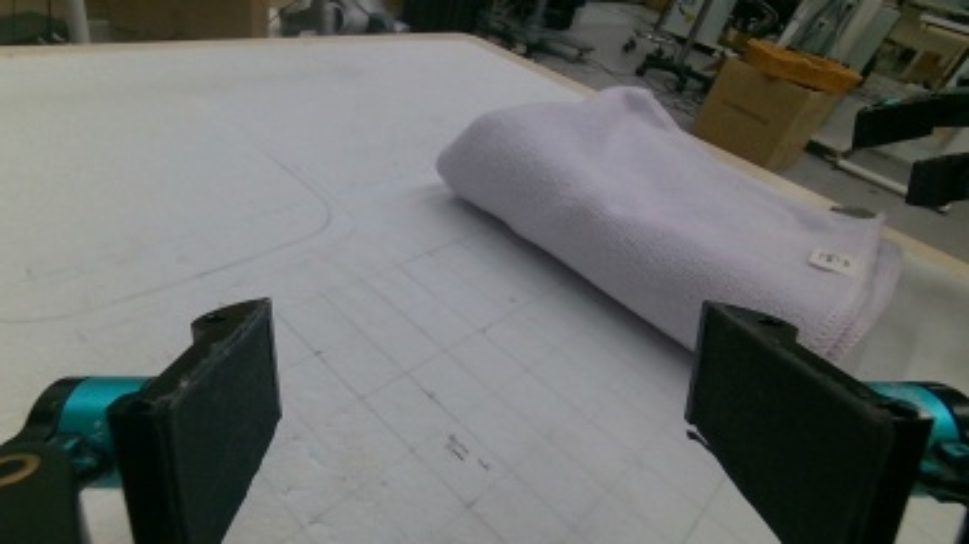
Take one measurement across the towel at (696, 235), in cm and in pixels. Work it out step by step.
Physical size: about 18.2 cm
Endpoints: (478, 120), (870, 326)
Apparent size = sqrt((870 - 478)^2 + (326 - 120)^2) = 443 px
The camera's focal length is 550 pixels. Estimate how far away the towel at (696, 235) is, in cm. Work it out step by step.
Depth = focal length * physical size / apparent size = 550 * 18.2 / 443 = 22.6 cm
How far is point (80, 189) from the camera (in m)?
0.23
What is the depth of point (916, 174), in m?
0.27
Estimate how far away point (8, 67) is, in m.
0.30
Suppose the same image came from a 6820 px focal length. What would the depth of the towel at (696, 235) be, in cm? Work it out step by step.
Depth = focal length * physical size / apparent size = 6820 * 18.2 / 443 = 280.2 cm
